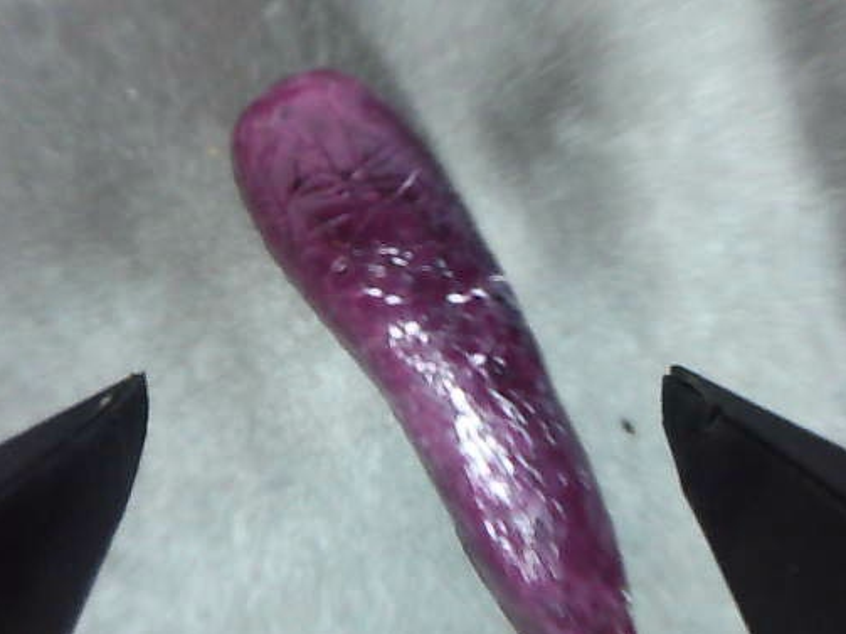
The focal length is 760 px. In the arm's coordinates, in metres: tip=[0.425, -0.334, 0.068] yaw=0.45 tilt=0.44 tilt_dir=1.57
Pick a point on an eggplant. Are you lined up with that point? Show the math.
Eggplant: at (364, 222)
Where the gripper would land: (389, 380)
Error right in the picture ≈ -0.005 m
Error up in the picture ≈ 0.031 m
Picture right, in the arm's axes = (cos(yaw), sin(yaw)) = (cos(0.45), sin(0.45)) = (0.900, 0.435)
Picture up, in the arm's axes = (-sin(yaw), cos(yaw)) = (-0.435, 0.900)
Move = error right · picture right + error up · picture up = -0.005 · (0.900, 0.435) + 0.031 · (-0.435, 0.900) = (-0.018, 0.026) m
Target = tip + move = (0.425, -0.334) + (-0.018, 0.026) = (0.407, -0.308) m
Distance to move = √((-0.018)² + 0.026²) = 0.032 m
Lined up (within 0.02 m)? 0.032 ≥ 0.02, so no
